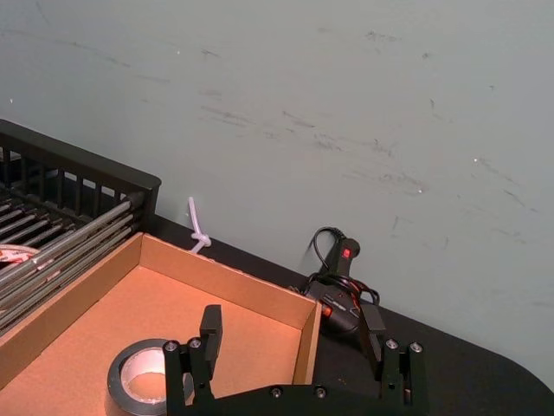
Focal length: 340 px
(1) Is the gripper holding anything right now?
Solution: No, there is nothing between its open fingers.
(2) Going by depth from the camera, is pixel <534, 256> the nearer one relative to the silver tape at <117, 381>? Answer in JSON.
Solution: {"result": false}
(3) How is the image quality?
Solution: Slightly soft and grainy, but clear enough
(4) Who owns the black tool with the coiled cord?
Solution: Can't tell from the photo
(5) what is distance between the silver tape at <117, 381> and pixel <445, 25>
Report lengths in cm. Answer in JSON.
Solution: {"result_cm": 40.3}
